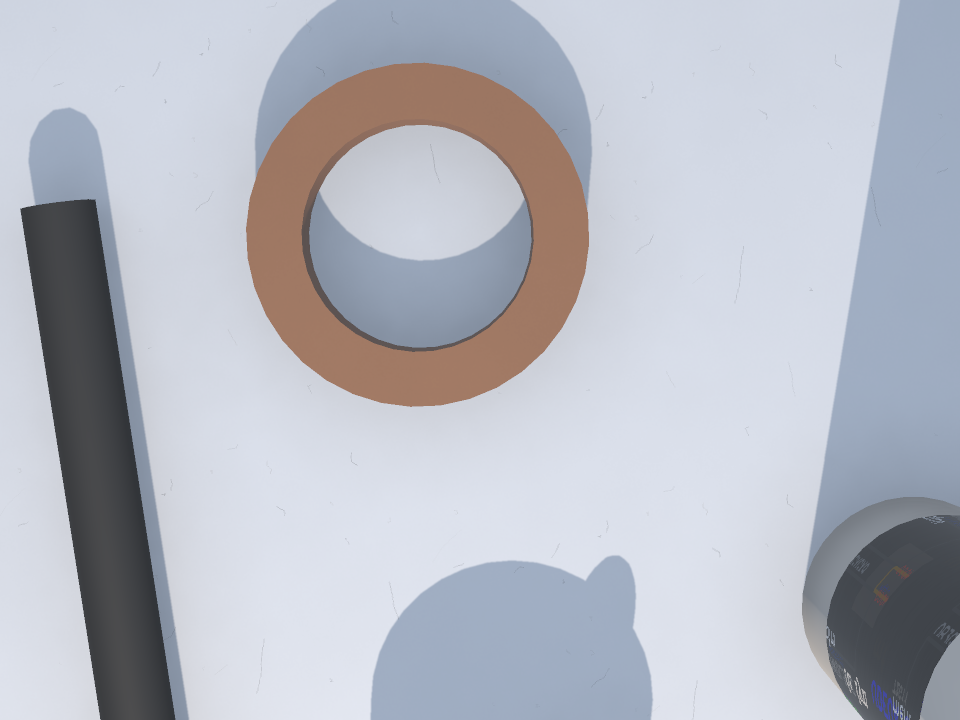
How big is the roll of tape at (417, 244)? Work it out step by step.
True size ≈ 11.2 cm
Opposite edges: (417, 63), (417, 406)
Size in the image = 406 - 63 = 343 px
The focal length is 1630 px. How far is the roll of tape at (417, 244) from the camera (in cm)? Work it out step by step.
Distance = focal length · true size / size in the image = 1630 · 11.2 / 343 = 53.2 cm
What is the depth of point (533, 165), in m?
0.530
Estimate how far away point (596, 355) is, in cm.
55.8
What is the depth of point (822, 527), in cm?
56.2
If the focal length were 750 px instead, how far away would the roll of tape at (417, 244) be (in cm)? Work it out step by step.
Distance = focal length · true size / size in the image = 750 · 11.2 / 343 = 24.5 cm
